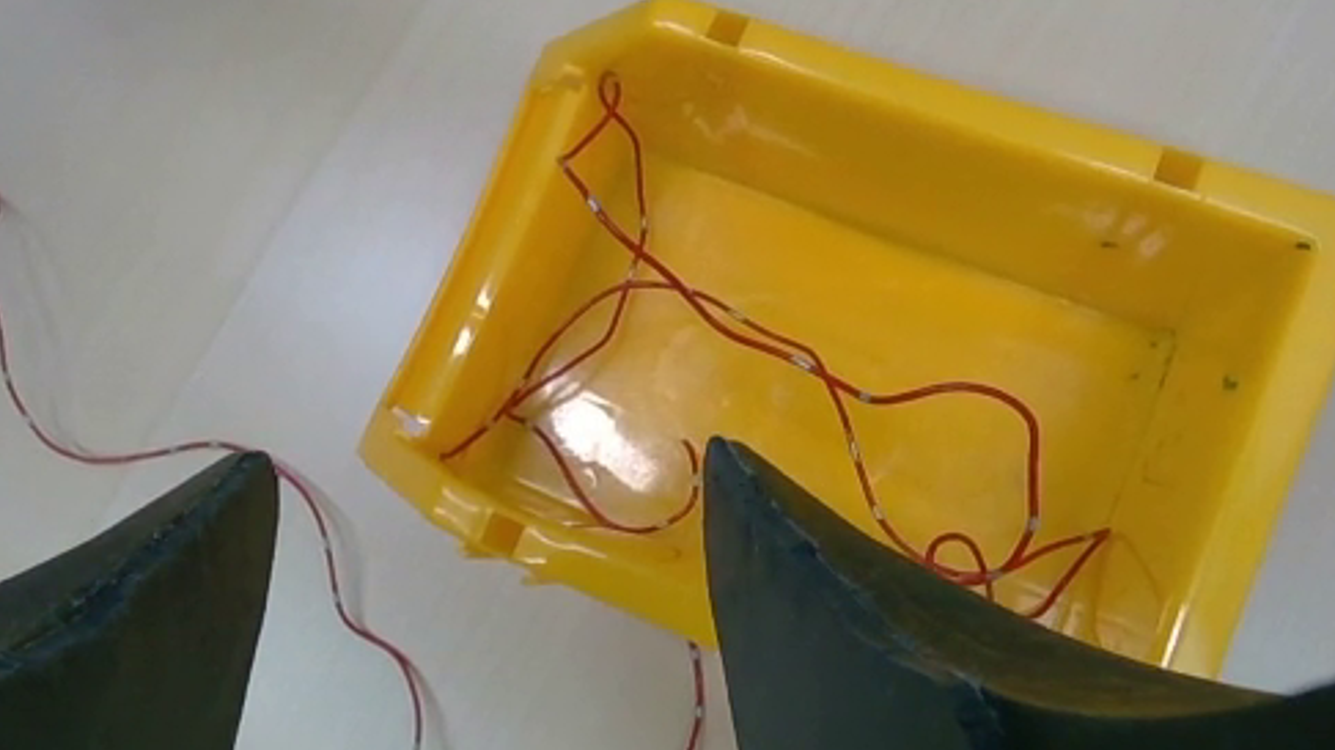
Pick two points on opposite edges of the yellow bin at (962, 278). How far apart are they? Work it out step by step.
Actual size ≈ 17.5 cm
Edge pixels: (459, 247), (1281, 499)
Size in the image = √((1281 - 459)² + (499 - 247)²) = 860 px
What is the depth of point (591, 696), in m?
0.275
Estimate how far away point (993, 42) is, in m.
0.286
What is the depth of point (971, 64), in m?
0.286
